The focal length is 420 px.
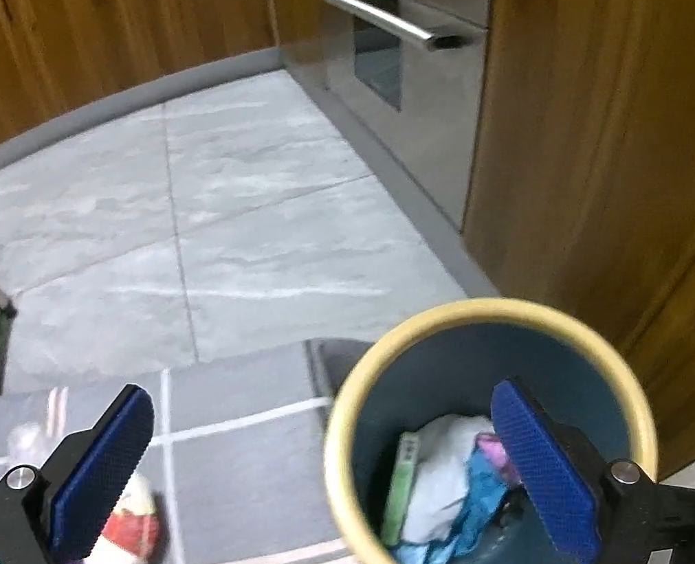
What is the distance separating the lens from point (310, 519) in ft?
0.89

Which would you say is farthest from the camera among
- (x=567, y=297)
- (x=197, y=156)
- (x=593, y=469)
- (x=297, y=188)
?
(x=197, y=156)

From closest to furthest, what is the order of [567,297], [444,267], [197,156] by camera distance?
[567,297]
[444,267]
[197,156]

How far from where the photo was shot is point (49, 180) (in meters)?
1.03

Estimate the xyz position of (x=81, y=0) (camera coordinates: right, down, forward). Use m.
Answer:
(-0.801, -0.859, 0.883)

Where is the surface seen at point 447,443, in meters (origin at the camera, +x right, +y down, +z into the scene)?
(0.112, 0.178, 0.436)

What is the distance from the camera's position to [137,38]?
41.98 inches

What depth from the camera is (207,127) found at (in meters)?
1.12

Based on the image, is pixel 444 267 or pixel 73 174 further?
pixel 73 174

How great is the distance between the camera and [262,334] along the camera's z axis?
2.173 feet

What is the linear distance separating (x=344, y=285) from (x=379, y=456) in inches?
13.80

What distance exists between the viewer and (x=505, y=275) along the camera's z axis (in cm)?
53.1

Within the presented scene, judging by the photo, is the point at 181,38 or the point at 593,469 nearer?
the point at 593,469

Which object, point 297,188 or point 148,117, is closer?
point 297,188

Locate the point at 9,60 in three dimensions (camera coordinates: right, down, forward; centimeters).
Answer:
(-107.8, -71.0, 88.8)

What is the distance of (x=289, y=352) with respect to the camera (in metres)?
0.37

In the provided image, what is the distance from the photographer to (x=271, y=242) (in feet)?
2.60

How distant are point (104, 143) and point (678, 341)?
1444 mm

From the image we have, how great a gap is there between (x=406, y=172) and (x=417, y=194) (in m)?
0.05

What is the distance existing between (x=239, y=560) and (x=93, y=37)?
4.651 feet

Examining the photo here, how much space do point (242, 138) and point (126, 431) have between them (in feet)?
3.55

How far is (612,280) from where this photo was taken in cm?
34.7

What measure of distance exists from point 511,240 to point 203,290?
0.52 metres
